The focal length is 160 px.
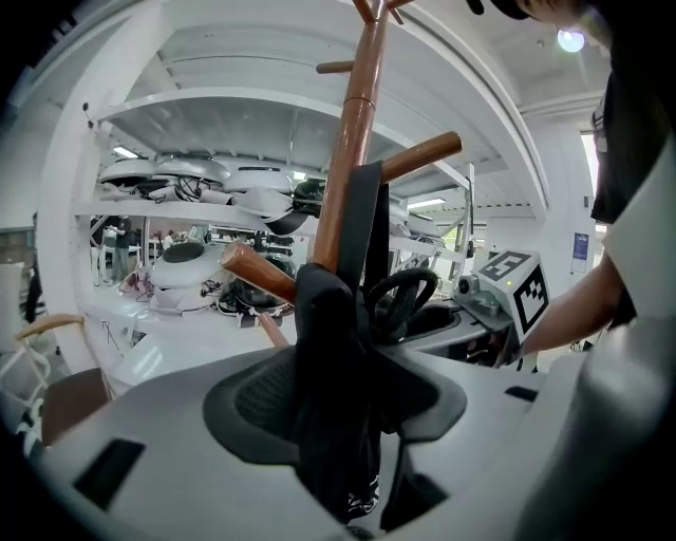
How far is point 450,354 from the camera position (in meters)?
0.127

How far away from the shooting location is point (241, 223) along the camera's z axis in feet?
1.356

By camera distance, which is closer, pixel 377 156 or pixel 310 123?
pixel 310 123

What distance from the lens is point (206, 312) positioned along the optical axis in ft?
1.846

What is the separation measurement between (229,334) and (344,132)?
2.155 ft

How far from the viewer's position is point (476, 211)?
3.156 metres

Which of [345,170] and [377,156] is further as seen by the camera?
[377,156]

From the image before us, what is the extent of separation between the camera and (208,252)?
0.622 metres

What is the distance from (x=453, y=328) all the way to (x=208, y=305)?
2.713ft

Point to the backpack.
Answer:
(333, 360)

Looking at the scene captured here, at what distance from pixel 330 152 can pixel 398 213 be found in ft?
1.652

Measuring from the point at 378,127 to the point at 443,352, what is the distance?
2.429 feet

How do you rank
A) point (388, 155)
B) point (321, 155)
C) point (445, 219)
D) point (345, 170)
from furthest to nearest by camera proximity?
point (445, 219) → point (321, 155) → point (388, 155) → point (345, 170)

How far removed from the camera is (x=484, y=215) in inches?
116.85

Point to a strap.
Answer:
[364, 227]

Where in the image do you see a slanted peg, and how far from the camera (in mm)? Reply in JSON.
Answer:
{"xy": [423, 157], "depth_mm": 99}

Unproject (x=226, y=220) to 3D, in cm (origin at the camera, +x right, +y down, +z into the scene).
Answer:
(-33.5, -14.7, 39.9)

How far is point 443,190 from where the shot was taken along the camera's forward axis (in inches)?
35.71

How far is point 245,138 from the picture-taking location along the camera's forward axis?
0.625 meters

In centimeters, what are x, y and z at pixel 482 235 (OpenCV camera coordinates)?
(345.1, -86.4, 310.8)
